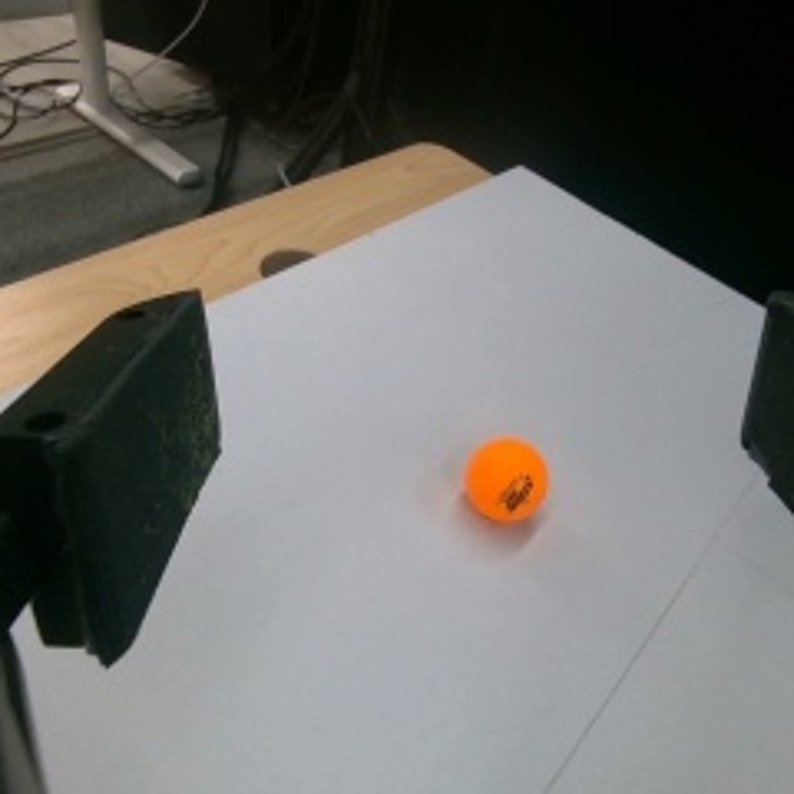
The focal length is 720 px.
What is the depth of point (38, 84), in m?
1.930
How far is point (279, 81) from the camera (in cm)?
183.3
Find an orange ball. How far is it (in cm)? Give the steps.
Location: (507, 471)
Edge pixels: (507, 438), (507, 521)
Size in the image = 521 - 438 = 83 px
Physical size ≈ 3.9 cm
Distance = focal length × physical size / size in the image = 720 × 3.9 / 83 = 33.8 cm
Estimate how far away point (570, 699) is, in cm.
29.8
